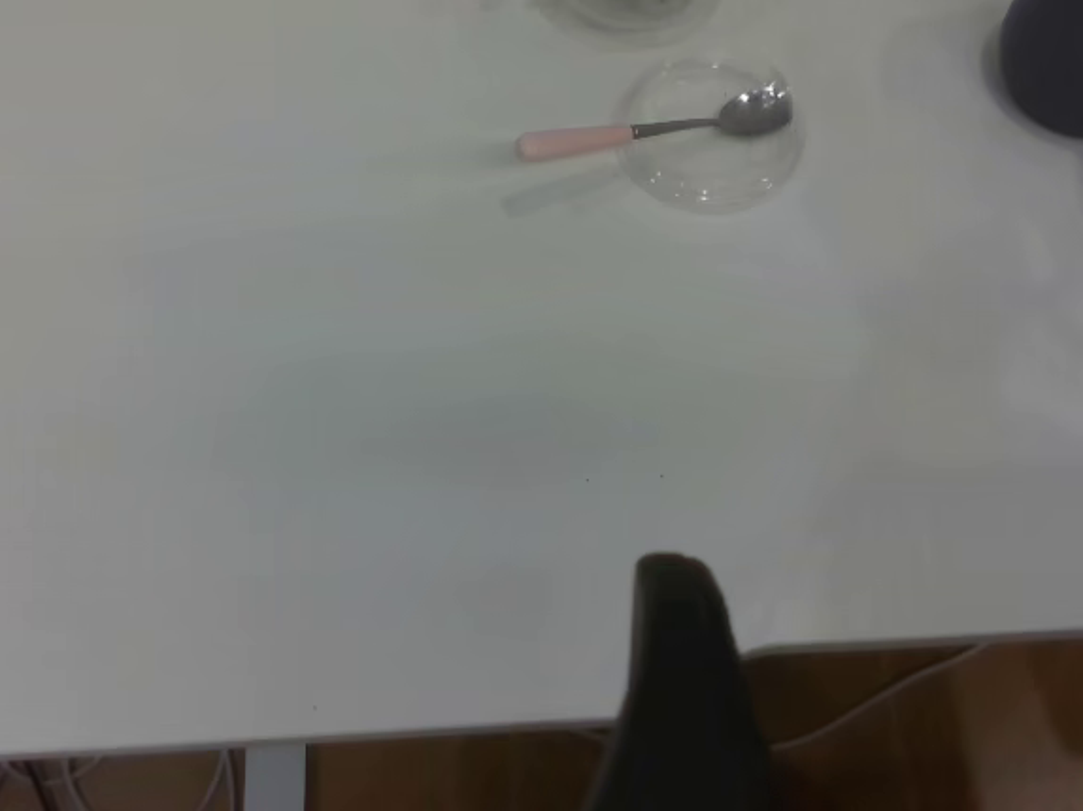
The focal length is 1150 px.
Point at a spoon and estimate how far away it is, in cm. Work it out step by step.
Position in the image: (763, 112)
Edges: (521, 159), (790, 104)
Size in pixels = sqrt((790 - 521)^2 + (159 - 104)^2) = 275 px
Actual size: about 13.4 cm
Distance from the camera = focal length * actual size / size in pixels = 1150 * 13.4 / 275 = 56.0 cm
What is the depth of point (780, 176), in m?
0.553
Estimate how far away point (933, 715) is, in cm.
120.8
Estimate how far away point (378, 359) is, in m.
0.515
